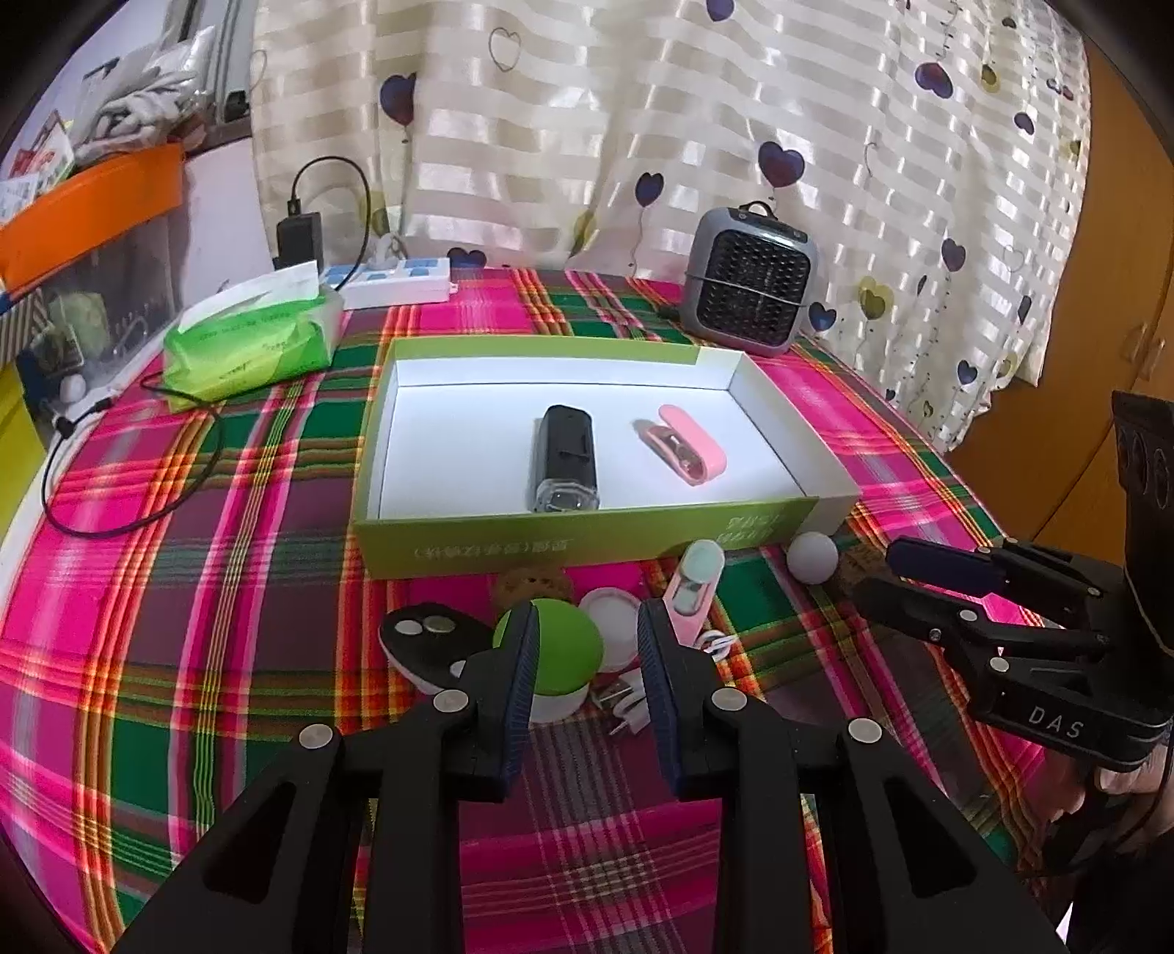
> A rangefinder aimed at the white ball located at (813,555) accidentally measured the grey mini heater instead. Is the resulting reading for the white ball too high or too low?
too high
> Would the lens need a shorter focus distance for the white ball than for the grey mini heater?
yes
> Does a band rising from the image's bottom edge touch the grey mini heater before it touches the white ball?
no
